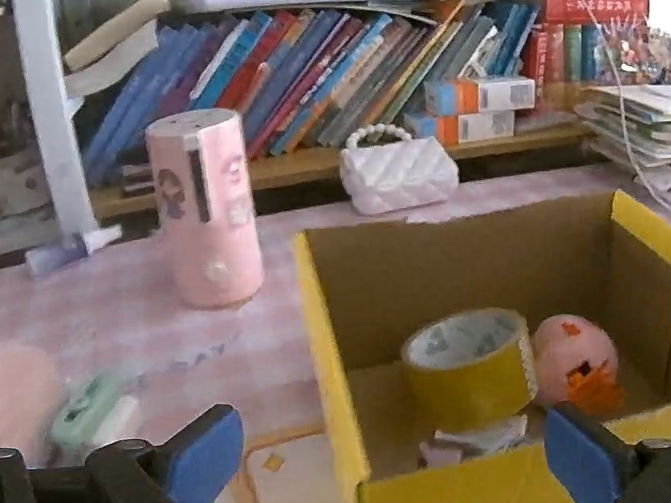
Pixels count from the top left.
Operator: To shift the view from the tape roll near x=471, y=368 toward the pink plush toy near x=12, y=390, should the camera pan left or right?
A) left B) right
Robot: A
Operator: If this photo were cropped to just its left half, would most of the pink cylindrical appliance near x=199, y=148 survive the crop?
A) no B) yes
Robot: B
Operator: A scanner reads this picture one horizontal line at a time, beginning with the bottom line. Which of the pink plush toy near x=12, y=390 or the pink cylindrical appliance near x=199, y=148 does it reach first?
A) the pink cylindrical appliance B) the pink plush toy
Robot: B
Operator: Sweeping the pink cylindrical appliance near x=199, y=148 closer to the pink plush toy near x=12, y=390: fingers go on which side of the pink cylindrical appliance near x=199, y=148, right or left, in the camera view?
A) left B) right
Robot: B
